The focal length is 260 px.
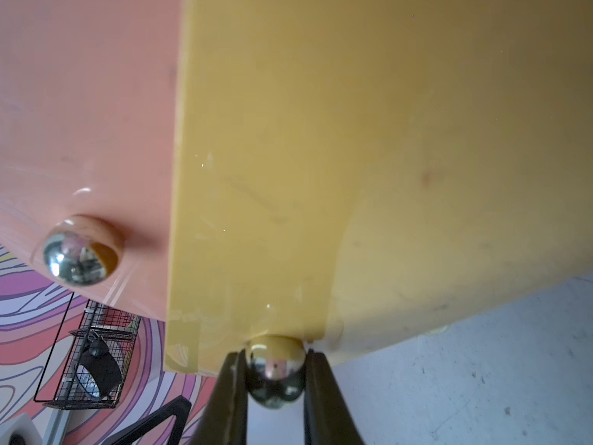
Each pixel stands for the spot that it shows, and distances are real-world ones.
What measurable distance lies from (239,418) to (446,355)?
0.570 ft

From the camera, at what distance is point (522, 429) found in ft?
0.472

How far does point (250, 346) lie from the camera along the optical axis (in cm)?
8.7

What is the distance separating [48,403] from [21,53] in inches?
28.72

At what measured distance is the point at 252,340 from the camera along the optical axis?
0.292 ft

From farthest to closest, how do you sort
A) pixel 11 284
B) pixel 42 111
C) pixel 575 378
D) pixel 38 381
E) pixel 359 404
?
pixel 11 284 → pixel 38 381 → pixel 359 404 → pixel 575 378 → pixel 42 111

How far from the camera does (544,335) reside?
142 millimetres

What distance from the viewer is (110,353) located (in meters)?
0.466

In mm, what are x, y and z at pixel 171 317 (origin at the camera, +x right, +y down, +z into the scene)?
(-42, 30, 85)

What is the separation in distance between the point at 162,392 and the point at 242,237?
706 mm

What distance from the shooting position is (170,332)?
92 millimetres

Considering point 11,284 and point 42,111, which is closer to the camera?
point 42,111

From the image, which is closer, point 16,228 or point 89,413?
point 16,228

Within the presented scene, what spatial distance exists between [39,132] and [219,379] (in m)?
0.072

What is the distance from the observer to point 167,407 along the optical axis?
24.0 cm

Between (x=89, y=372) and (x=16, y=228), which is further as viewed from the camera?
(x=89, y=372)

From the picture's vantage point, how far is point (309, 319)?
0.084m

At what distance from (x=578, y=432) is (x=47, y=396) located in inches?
30.42

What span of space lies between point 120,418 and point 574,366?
727 mm

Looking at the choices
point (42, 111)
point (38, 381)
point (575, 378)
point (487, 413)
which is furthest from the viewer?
point (38, 381)

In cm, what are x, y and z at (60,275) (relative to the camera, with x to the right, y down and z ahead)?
(-5.8, 1.2, 6.1)

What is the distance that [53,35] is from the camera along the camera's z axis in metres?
0.039

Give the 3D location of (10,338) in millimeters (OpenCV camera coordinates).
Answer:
(-607, 230, 513)
